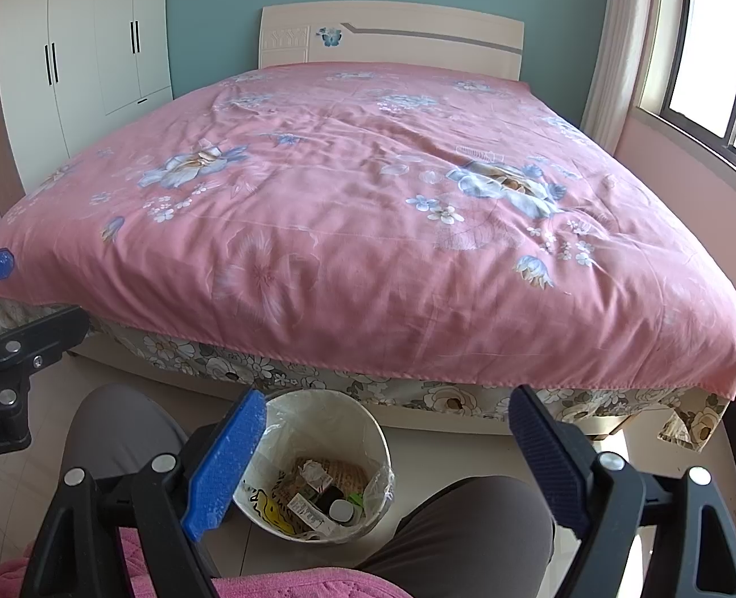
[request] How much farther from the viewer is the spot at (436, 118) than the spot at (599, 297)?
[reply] ~0.489 m
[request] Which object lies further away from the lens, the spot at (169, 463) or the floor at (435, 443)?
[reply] the floor at (435, 443)
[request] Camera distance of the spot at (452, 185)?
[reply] ~0.520 m
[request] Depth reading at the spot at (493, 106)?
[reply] ~1.101 m
